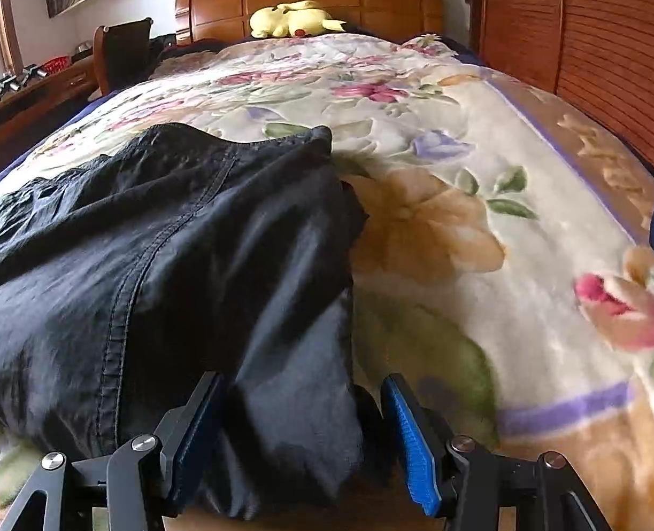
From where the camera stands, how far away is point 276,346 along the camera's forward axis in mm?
124

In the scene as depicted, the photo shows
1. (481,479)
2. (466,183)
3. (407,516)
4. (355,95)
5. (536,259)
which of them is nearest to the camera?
(481,479)

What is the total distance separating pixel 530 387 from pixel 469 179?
0.770 ft

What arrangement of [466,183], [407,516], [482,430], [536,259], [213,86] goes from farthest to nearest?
[213,86], [466,183], [536,259], [482,430], [407,516]

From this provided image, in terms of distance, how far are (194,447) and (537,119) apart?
1.710ft

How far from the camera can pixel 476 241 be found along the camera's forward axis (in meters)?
0.236

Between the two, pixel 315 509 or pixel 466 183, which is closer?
pixel 315 509

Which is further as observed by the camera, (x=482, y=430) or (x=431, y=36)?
(x=431, y=36)

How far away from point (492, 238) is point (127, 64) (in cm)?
164.0

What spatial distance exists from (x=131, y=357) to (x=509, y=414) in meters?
0.171

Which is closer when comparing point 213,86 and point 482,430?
point 482,430

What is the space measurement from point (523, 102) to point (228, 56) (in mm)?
1319

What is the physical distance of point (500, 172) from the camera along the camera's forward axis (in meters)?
0.318

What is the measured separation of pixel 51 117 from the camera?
3.632 feet

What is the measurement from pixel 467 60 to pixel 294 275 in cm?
134.6

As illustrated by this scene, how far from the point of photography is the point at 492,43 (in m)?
1.011

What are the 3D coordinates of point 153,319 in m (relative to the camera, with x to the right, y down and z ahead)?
(-0.072, 0.021, 0.121)

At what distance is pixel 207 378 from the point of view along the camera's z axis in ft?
0.329

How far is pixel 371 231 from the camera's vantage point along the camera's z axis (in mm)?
246

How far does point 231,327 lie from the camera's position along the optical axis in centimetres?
13.6

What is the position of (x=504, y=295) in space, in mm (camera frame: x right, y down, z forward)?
(116, 17, 191)

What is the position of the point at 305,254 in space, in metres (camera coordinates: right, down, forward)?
(-0.010, -0.005, 0.151)

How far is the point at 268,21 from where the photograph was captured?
125.3 centimetres
